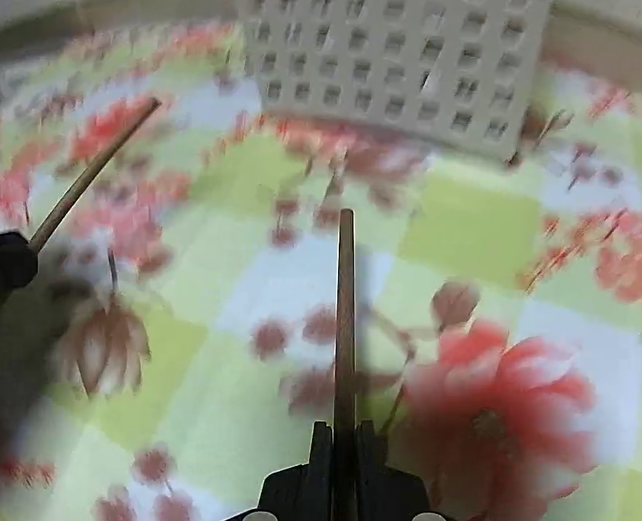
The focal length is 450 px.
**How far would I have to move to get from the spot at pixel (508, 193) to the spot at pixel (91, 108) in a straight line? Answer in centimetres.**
30cm

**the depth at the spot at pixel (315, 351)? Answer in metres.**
0.16m

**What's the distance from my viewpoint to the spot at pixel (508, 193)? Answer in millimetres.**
202mm

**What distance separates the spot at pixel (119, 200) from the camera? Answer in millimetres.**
231mm

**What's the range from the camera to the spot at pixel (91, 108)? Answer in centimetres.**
31cm

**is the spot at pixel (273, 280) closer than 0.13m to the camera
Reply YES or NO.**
NO

